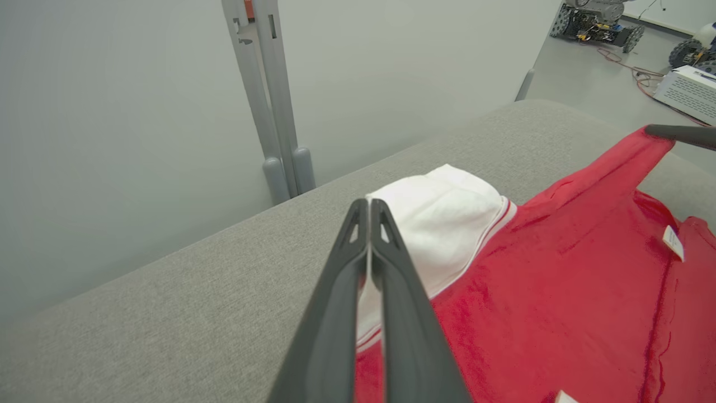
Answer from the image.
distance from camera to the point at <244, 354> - 20.5 centimetres.
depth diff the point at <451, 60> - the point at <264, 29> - 29.1 centimetres.
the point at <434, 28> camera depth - 62.2 centimetres.
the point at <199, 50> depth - 39.3 centimetres.
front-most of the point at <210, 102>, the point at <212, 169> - The point at <210, 102>.
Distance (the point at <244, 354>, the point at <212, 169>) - 40.6 centimetres.
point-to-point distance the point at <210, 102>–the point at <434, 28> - 51.2 centimetres.
